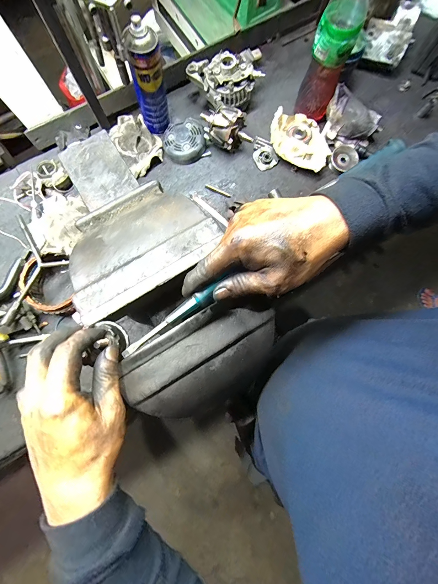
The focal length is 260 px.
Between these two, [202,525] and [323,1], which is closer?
[323,1]

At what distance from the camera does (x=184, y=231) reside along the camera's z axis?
32.5 centimetres

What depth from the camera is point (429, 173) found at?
218mm

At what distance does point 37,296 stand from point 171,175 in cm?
40.2

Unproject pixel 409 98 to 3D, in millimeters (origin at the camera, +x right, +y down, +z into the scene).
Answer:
(532, -539, 720)

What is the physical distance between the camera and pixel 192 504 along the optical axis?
3.640ft

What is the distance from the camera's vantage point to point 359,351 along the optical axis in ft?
0.91

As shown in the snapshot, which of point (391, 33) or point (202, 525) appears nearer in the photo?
point (391, 33)

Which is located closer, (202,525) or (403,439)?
(403,439)

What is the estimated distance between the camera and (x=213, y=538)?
3.512 ft

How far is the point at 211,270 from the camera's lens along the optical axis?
243mm

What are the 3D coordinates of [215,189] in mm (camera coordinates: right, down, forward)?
(-8, -246, 623)

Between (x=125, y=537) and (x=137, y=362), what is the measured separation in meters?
0.15

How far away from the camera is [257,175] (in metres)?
0.63

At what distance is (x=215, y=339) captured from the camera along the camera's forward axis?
29.9 centimetres

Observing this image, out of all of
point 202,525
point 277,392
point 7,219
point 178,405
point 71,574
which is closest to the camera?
point 71,574

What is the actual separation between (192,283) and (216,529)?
1.30m

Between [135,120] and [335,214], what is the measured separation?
23.56 inches

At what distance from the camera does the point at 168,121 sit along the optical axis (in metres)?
0.61

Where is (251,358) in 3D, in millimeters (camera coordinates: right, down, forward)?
(40, 82, 319)

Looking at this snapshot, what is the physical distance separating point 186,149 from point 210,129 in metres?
0.07

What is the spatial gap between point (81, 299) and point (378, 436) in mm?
327

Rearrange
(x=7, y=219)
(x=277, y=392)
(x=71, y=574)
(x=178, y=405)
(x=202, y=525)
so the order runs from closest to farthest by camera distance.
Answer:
(x=71, y=574)
(x=178, y=405)
(x=277, y=392)
(x=7, y=219)
(x=202, y=525)
